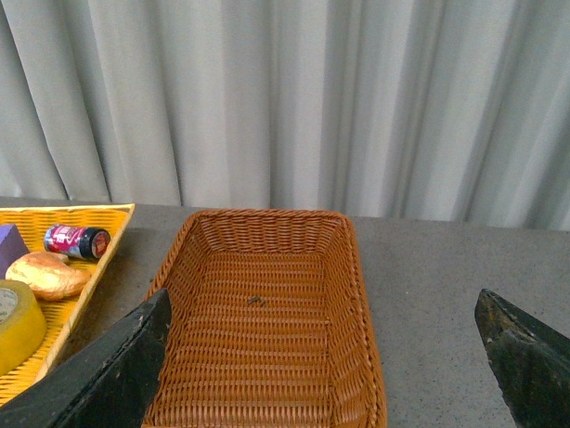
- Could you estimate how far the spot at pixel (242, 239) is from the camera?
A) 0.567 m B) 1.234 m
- A) 0.567 m
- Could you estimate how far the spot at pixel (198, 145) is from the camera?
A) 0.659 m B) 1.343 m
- A) 0.659 m
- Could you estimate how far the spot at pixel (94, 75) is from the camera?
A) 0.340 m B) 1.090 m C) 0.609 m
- C) 0.609 m
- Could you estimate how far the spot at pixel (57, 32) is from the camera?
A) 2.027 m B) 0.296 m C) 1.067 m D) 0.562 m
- D) 0.562 m
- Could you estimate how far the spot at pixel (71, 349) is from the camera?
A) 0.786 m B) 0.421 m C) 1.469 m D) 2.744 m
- B) 0.421 m
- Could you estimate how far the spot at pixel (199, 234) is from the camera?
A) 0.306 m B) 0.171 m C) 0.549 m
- C) 0.549 m
